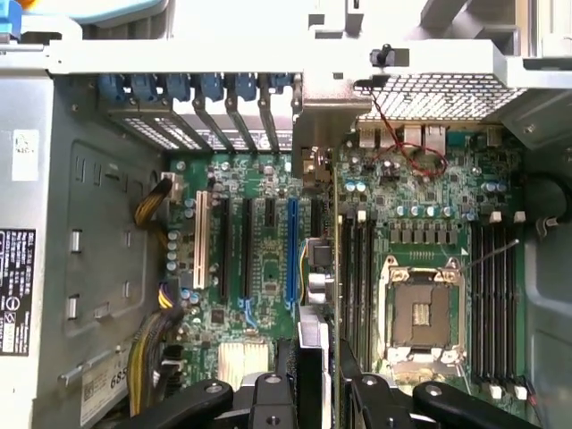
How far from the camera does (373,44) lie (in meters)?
0.17

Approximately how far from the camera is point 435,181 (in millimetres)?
318

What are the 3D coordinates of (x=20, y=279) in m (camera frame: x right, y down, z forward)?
(-0.135, 0.031, 0.177)

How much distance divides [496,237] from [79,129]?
13.08 inches

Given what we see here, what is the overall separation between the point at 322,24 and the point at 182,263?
0.26m

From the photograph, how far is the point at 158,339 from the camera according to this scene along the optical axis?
24.3cm

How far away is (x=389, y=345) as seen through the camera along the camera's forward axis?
0.31 meters

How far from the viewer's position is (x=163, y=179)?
0.28m

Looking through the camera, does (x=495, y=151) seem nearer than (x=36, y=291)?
No

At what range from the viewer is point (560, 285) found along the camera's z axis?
0.887 feet

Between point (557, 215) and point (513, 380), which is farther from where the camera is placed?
point (513, 380)

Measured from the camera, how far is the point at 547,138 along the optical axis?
0.803ft

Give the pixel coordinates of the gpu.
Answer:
(315, 268)

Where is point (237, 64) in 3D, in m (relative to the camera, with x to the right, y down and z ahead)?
(-0.024, -0.077, 0.175)

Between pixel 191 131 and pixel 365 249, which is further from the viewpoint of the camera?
pixel 365 249

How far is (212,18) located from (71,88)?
20.7 cm

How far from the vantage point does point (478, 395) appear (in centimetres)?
30.6

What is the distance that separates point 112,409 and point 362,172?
27.7 cm
